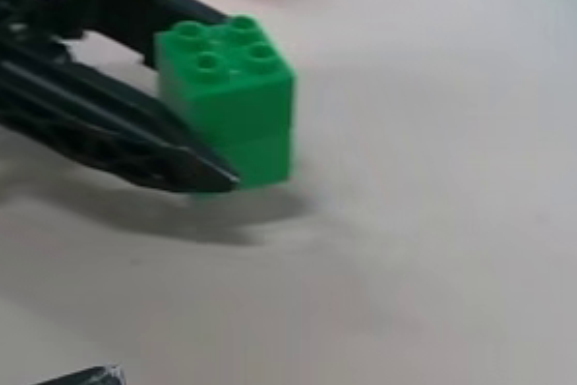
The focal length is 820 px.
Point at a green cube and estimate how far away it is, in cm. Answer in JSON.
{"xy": [226, 81], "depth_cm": 21.4}
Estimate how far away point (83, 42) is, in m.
0.31
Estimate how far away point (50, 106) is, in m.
0.21
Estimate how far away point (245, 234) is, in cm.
25.0
